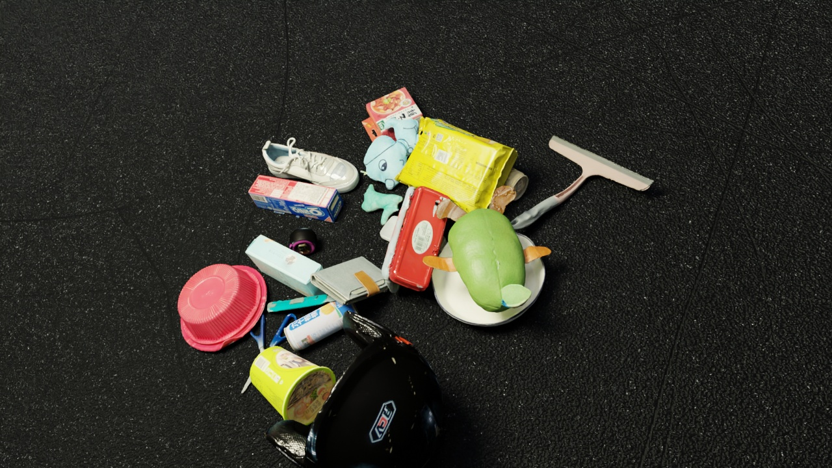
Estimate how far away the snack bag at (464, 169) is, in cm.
119.0
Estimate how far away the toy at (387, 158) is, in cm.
130.2
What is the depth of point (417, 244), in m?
1.08
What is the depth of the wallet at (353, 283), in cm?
111.5
